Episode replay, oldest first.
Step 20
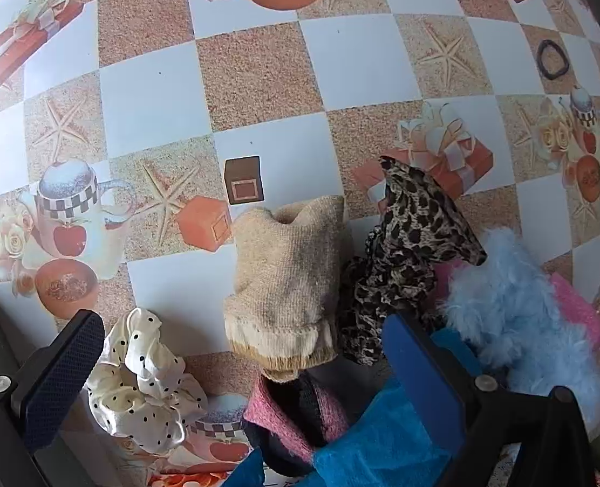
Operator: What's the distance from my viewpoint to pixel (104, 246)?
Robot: 6.8 in
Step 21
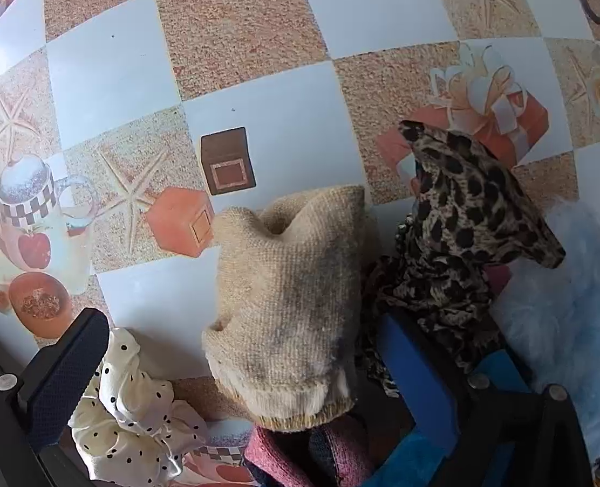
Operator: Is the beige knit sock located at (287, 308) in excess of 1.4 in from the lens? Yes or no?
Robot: yes
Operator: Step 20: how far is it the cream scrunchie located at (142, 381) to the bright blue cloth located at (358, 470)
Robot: 4.3 in
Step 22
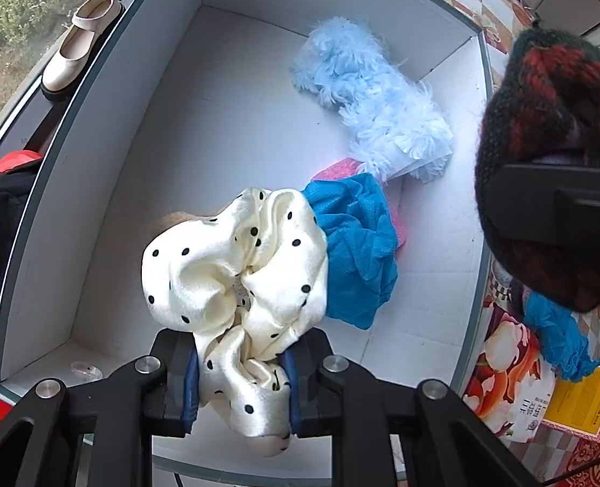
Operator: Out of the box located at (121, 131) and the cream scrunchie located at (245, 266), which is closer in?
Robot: the cream scrunchie
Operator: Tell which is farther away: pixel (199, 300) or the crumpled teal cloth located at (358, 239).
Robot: the crumpled teal cloth located at (358, 239)
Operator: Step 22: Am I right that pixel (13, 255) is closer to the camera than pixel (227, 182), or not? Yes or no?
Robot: yes
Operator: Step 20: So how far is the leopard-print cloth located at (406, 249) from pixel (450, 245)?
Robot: 0.9 in
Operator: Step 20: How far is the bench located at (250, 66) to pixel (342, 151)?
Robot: 2.9 in
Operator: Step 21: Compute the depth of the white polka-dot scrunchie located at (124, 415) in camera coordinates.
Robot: 4.2 in
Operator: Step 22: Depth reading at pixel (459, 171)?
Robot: 7.4 in
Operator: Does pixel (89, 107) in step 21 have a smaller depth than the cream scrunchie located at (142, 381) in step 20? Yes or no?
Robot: yes
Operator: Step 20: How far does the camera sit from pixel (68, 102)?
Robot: 6.3 in
